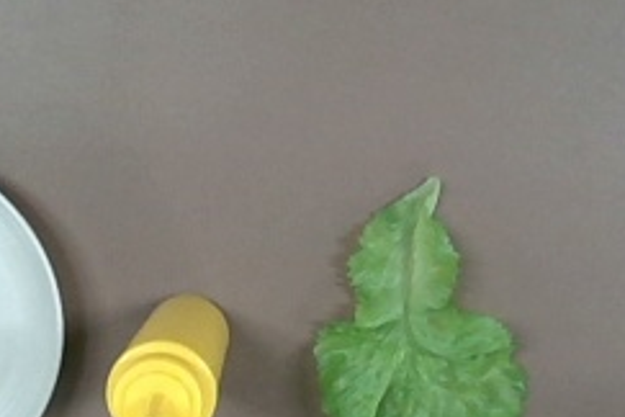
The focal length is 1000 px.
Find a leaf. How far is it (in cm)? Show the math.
Position in the image: (420, 374)
Edges: (323, 382), (469, 311)
Size in pixels = √((469 − 323)² + (382 − 311)²) = 162 px
True size ≈ 9.0 cm
Depth = focal length × true size / size in pixels = 1000 × 9.0 / 162 = 55.6 cm
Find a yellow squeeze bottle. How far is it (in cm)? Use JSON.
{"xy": [163, 379], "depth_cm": 41.9}
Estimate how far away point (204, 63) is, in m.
0.542
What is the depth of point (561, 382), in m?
0.577
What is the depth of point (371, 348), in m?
0.552
